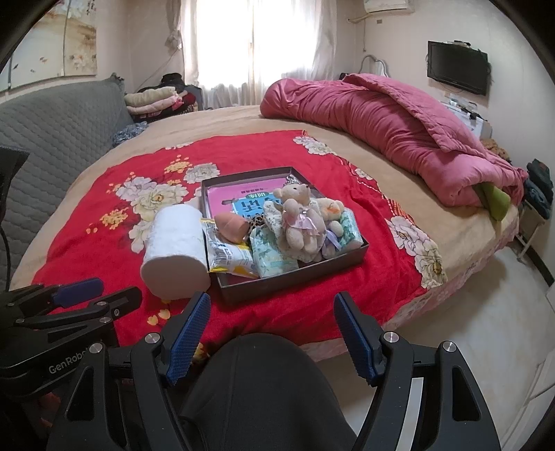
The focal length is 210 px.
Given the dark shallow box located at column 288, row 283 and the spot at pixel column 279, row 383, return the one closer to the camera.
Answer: The spot at pixel column 279, row 383.
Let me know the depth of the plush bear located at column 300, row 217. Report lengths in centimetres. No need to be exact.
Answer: Approx. 27cm.
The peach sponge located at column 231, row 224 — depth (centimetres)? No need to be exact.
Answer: Approx. 29cm.
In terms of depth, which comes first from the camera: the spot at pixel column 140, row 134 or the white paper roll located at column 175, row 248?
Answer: The white paper roll located at column 175, row 248.
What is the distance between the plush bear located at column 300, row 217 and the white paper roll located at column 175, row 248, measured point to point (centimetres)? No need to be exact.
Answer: Approx. 16cm.
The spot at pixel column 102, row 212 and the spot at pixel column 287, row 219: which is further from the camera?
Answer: The spot at pixel column 102, row 212.
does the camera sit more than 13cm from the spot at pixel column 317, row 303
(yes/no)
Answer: Yes.
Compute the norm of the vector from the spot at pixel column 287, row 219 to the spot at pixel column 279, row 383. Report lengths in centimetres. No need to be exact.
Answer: Approx. 19cm.
